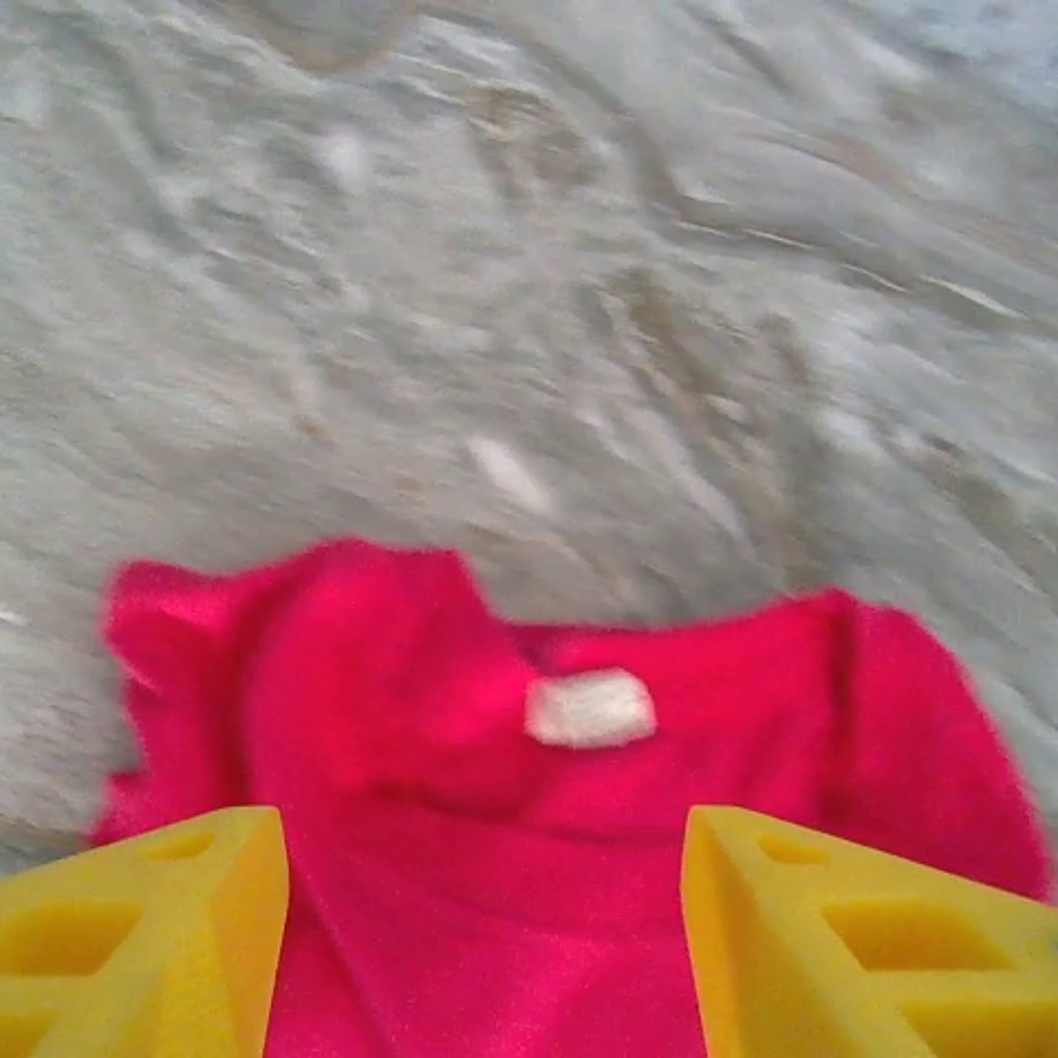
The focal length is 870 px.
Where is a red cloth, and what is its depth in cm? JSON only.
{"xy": [488, 913], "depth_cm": 19.1}
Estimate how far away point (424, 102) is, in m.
0.285
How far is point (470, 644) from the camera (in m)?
0.204
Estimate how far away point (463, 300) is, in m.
0.278
